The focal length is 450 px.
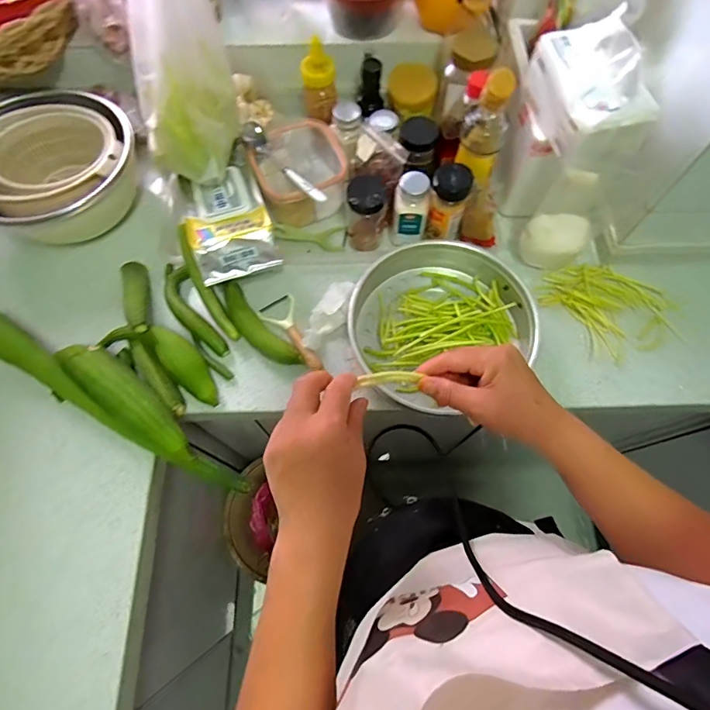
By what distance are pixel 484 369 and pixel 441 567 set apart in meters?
0.174

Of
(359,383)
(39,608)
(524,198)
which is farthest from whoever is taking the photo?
(524,198)

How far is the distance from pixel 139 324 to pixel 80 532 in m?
0.272

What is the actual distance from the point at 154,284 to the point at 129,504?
0.323 metres

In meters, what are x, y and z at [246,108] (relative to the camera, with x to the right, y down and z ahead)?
(-0.180, -0.410, 0.742)

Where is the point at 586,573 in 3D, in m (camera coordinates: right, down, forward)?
(0.141, 0.133, 0.272)

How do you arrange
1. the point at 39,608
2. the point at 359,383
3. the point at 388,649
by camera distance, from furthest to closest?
the point at 39,608 → the point at 359,383 → the point at 388,649

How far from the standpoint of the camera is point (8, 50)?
26.48 inches

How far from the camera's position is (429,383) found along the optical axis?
385 mm

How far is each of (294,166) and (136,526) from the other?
0.571m

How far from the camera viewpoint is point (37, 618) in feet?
1.751

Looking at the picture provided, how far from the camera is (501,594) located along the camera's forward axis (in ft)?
0.961

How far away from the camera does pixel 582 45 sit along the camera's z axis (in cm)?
52.8

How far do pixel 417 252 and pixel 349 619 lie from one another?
1.580 ft

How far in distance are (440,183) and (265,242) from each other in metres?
0.253

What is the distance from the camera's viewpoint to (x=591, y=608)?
0.243 meters

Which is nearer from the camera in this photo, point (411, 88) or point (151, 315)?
point (151, 315)

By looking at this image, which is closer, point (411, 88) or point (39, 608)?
point (39, 608)

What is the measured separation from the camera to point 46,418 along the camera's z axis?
1.987 feet

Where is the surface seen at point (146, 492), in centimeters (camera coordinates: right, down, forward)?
(-27.4, 18.1, 58.7)

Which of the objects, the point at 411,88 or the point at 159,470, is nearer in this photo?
the point at 159,470

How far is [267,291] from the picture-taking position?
0.686 metres

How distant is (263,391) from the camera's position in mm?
632
